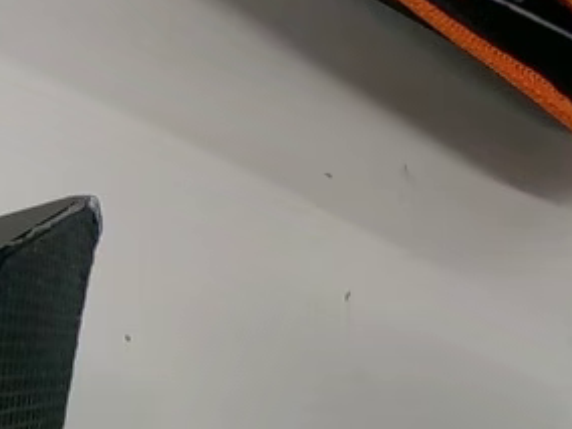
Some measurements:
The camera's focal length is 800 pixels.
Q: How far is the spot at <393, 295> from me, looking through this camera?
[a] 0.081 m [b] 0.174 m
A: [b]
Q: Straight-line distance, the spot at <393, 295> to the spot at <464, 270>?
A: 0.017 m.
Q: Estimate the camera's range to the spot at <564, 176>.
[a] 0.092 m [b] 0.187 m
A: [b]
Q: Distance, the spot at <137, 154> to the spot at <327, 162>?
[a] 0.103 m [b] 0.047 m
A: [b]
